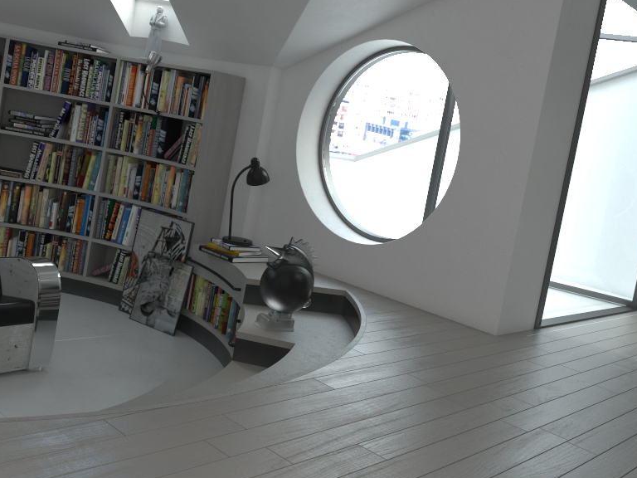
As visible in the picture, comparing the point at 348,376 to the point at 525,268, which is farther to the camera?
the point at 525,268

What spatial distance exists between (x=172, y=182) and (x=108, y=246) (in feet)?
3.33

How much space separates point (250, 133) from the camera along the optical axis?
5.86 meters

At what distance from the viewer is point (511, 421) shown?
10.1ft

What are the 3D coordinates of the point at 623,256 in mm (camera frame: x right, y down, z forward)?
(11132, 616, 26822)

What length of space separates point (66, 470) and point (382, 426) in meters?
1.18

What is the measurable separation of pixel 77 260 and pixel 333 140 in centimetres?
2962

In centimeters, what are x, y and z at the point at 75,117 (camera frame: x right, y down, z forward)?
(-205, -103, 618)

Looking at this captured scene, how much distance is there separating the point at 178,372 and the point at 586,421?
271 centimetres

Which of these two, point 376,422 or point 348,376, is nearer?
point 376,422

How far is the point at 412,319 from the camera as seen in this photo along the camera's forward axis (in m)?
4.60

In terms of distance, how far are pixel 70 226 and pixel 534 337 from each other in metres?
3.89

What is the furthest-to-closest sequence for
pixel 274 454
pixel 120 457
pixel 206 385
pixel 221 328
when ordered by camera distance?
1. pixel 221 328
2. pixel 206 385
3. pixel 274 454
4. pixel 120 457

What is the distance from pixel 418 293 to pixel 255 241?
5.33 feet

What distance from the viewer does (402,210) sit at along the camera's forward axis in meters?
25.1

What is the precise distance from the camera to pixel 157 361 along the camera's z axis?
5094 mm

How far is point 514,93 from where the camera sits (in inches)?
176

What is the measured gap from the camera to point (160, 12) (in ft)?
19.7

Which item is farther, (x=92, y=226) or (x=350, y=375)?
(x=92, y=226)

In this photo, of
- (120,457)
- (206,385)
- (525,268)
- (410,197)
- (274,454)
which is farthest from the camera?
(410,197)

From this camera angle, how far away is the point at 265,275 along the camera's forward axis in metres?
4.41

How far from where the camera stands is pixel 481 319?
462 centimetres

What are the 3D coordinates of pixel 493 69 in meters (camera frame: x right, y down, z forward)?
(1.11, -1.07, 4.57)
